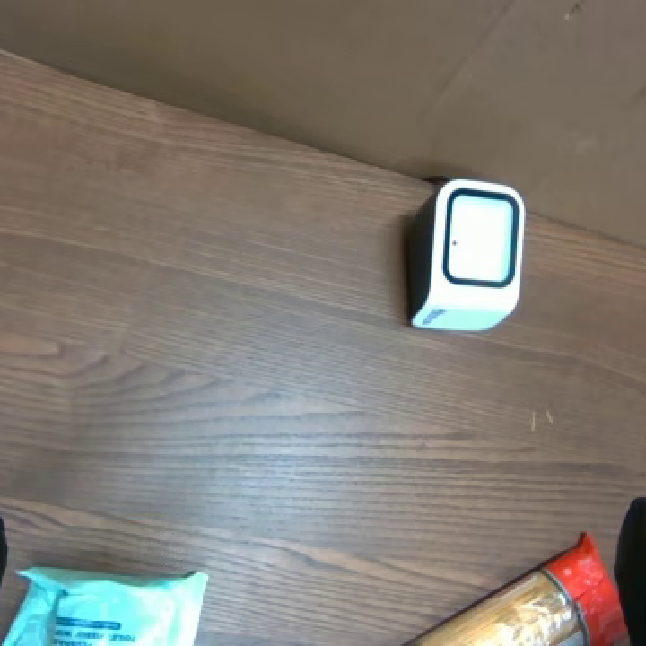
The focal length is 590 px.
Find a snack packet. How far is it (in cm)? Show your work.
Location: (87, 609)
Endpoints: (22, 606), (200, 606)
Span in pixels = 200 - 22 = 178 px
True span ≈ 12.4 cm
Depth = focal length · true span / span in pixels = 590 · 12.4 / 178 = 41.1 cm
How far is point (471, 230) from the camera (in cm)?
51.8
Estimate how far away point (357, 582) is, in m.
0.481
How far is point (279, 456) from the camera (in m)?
0.495
